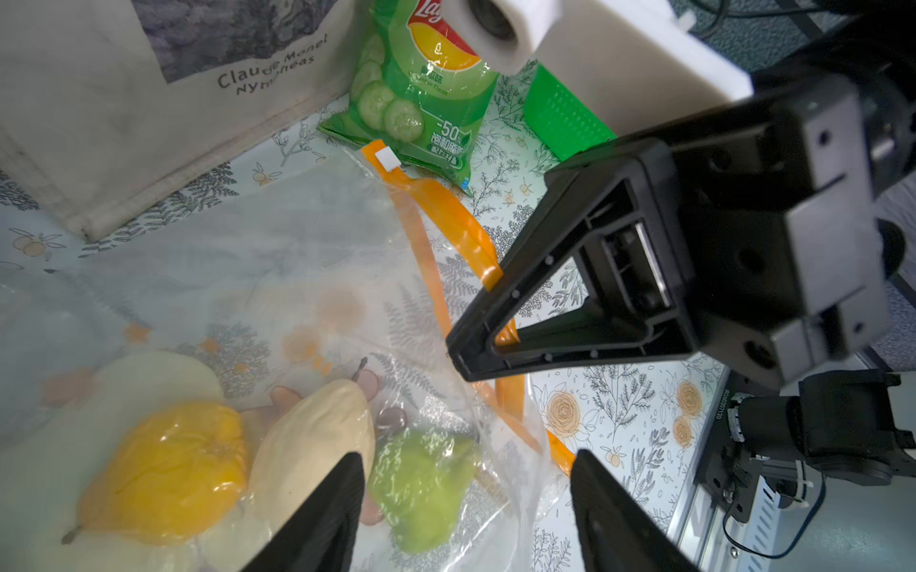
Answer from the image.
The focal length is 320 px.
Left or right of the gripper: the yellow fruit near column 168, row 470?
left
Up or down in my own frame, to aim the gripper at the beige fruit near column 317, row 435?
down
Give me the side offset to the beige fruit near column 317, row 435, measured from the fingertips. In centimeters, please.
9.5 to the left
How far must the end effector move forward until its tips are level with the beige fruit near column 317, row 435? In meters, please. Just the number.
0.083
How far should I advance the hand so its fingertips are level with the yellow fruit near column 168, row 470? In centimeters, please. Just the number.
5.7
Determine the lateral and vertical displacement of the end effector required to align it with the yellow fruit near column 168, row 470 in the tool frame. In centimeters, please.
16.9 to the left, 8.5 down
